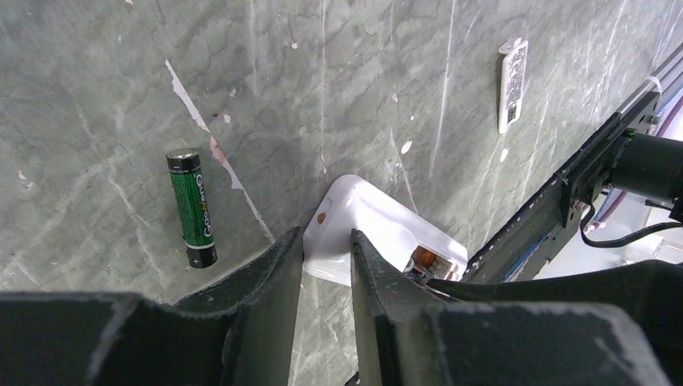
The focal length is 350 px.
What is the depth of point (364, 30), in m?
0.142
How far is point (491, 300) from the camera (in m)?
0.150
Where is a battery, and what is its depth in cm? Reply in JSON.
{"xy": [184, 162], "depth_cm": 10.9}
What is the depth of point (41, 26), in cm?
8.6
